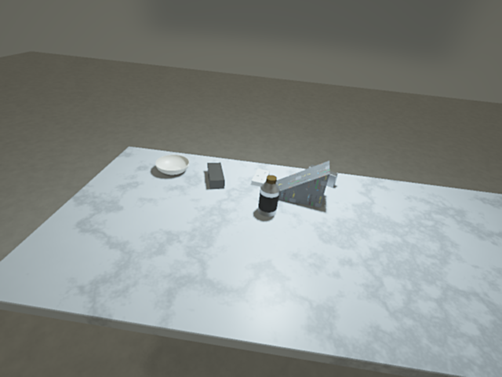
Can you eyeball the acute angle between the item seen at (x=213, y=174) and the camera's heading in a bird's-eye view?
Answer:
approx. 14°
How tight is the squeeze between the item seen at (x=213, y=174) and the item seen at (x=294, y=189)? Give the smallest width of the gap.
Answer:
approx. 13 cm
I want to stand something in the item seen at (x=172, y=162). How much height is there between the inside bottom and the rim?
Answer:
approx. 3 cm
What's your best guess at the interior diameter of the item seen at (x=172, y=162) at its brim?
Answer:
approx. 11 cm
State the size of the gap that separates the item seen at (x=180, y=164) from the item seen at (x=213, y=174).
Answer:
approx. 6 cm
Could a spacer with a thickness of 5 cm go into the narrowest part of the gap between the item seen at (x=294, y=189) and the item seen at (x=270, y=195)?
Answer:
no
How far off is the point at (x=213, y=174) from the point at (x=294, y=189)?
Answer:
approx. 27 cm
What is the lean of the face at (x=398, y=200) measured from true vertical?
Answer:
approx. 90°
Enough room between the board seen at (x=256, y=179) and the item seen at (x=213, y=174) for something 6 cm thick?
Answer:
yes
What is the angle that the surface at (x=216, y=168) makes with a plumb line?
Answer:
approx. 90°
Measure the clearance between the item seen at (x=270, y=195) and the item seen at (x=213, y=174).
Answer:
approx. 14 cm
